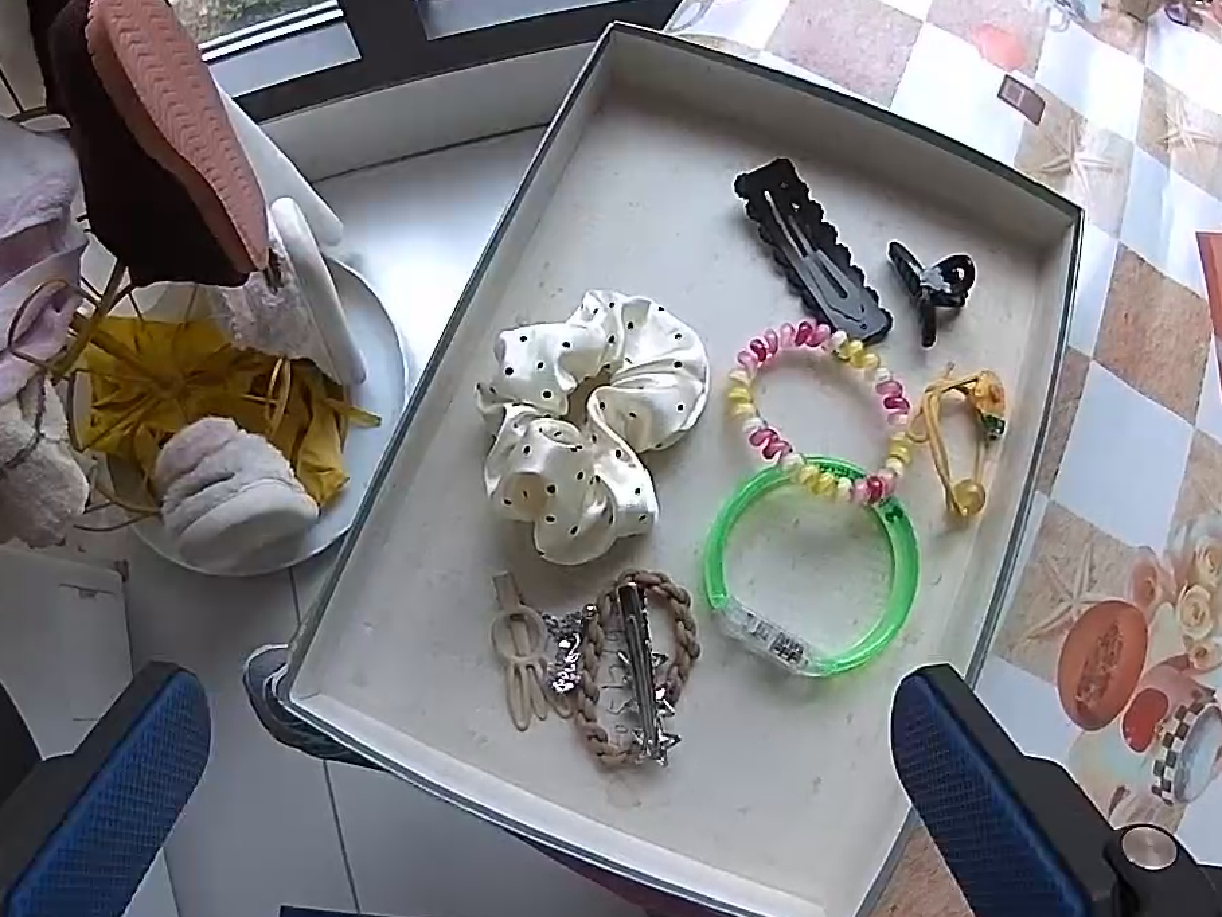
The physical width of the white dotted scrunchie at x=558, y=475 comes out to 2.5 inches.
The Euclidean distance from the black hair clip at x=791, y=219 to the white dotted scrunchie at x=558, y=475 measures 5.9 inches.
As for the shallow tray at x=776, y=815 and the black hair clip at x=791, y=219, the farther away is the black hair clip.
